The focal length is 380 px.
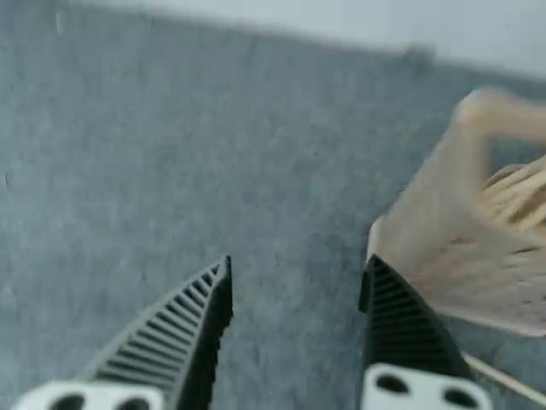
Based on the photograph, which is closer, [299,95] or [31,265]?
[31,265]

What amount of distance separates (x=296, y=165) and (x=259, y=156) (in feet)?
0.107

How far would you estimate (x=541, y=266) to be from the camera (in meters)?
0.191

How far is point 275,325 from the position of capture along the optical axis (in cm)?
28.3

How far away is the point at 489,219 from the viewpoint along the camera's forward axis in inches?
6.65

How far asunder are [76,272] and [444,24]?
1.299 ft

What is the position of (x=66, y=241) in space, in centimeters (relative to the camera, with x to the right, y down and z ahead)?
(-16.1, 2.6, 30.4)

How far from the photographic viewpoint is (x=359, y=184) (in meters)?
0.325

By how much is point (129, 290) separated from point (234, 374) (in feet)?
0.325

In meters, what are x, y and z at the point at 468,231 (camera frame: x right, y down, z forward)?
(0.092, 0.011, 0.180)

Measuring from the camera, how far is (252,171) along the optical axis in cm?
32.9

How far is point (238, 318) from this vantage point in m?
0.285

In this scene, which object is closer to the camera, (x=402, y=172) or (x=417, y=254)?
(x=417, y=254)

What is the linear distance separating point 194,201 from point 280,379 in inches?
5.97

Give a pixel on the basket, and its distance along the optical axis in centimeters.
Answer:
(452, 248), 20.0 centimeters

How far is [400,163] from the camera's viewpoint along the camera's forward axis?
33.3cm

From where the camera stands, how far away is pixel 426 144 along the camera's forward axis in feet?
1.114

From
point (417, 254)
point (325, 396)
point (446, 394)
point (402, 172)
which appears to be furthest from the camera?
point (402, 172)
